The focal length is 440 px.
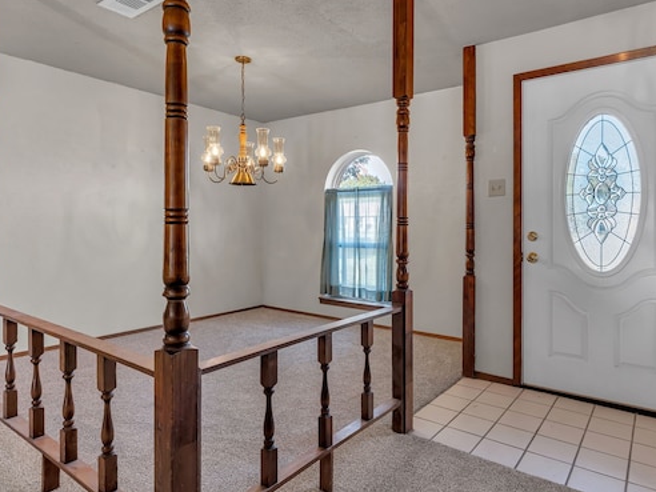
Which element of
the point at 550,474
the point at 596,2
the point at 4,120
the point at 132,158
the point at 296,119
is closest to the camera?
the point at 550,474

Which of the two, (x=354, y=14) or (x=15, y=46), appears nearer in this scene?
(x=354, y=14)

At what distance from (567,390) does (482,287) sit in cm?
90

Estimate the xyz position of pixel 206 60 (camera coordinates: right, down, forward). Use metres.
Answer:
(-1.03, -1.58, 3.81)

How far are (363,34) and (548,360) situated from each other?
2703mm

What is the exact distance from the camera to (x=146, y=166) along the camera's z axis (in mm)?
4829

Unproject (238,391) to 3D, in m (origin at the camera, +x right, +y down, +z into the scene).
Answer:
(-0.62, 1.02, 3.12)

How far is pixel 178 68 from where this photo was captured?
1352mm

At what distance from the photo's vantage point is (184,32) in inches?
53.5

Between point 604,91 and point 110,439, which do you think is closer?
point 110,439

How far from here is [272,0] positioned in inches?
109

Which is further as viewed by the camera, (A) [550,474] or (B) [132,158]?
(B) [132,158]

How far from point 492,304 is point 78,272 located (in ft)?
12.4

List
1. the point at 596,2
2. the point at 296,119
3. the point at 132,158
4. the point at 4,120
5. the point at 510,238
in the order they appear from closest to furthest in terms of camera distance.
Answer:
the point at 596,2
the point at 510,238
the point at 4,120
the point at 132,158
the point at 296,119

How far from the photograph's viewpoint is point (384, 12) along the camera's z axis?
2.89m

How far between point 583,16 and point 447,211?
2.09 m

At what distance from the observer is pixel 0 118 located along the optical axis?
150 inches

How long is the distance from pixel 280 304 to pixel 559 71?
428cm

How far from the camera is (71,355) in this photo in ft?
6.00

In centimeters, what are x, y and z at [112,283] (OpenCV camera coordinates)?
(-217, 38, 458)

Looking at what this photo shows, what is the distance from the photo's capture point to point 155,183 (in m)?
4.90

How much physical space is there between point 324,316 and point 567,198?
334 cm

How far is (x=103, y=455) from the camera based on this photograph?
162 cm
